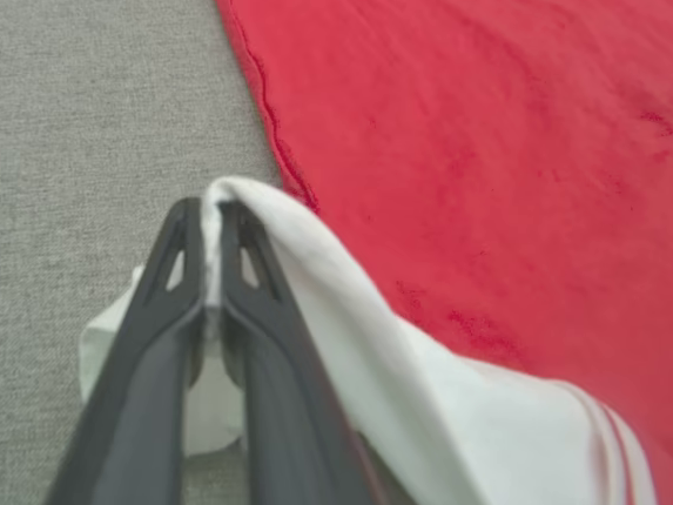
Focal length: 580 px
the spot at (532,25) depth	29.3 centimeters
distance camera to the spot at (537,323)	19.3 centimeters
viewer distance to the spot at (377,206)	20.2 centimeters
